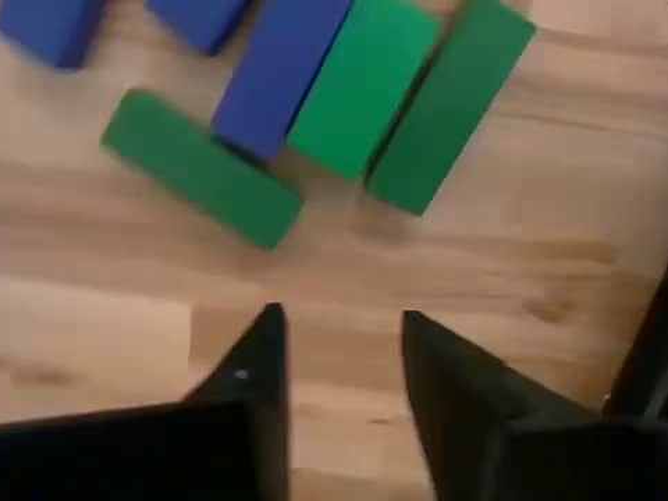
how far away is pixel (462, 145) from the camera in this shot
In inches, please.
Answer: approximately 6.5 inches
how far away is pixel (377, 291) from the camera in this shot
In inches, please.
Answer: approximately 8.0 inches
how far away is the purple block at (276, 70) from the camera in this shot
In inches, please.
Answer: approximately 6.1 inches
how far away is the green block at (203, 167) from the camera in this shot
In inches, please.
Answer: approximately 6.6 inches
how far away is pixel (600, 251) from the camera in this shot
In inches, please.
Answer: approximately 7.7 inches
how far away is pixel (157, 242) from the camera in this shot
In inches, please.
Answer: approximately 7.6 inches
